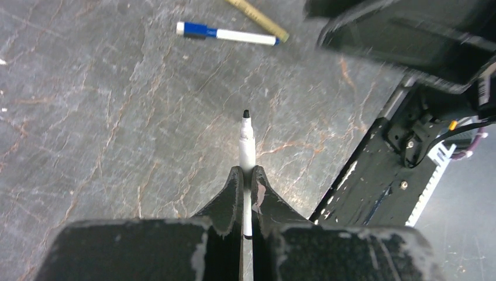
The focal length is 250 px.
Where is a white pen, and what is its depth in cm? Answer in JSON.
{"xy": [190, 29], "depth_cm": 25.9}
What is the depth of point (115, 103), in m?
0.244
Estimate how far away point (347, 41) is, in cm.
12.8
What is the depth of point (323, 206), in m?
0.304
